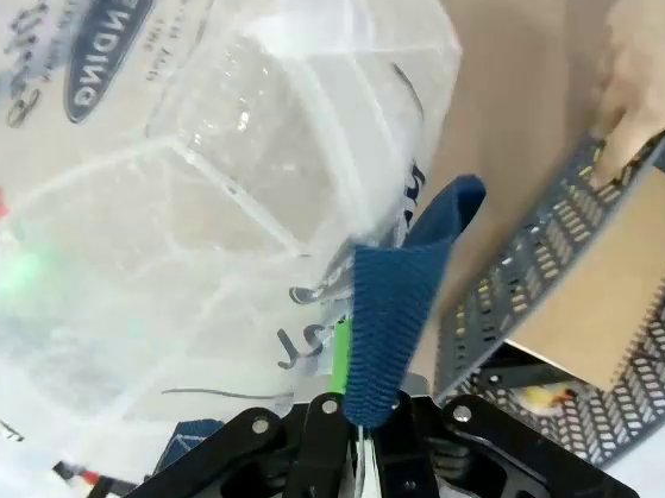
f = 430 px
Question: For this image, determine the depth of the surface at (x=274, y=455). (in cm) Round it. Return JSON.
Answer: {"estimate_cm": 9}

Question: Estimate depth: the surface at (x=383, y=364). (in cm) Round it. Return JSON.
Answer: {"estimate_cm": 10}

Question: i need the depth for the surface at (x=585, y=151)
(in cm) Round it. Return JSON.
Answer: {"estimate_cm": 31}

Question: From where this photo was taken, how far away is the surface at (x=524, y=128), in cm? Round it. Return JSON.
Answer: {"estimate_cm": 34}

Question: What's the z-distance of the surface at (x=451, y=4) from the camera, in cm? Round it. Return JSON.
Answer: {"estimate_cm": 30}

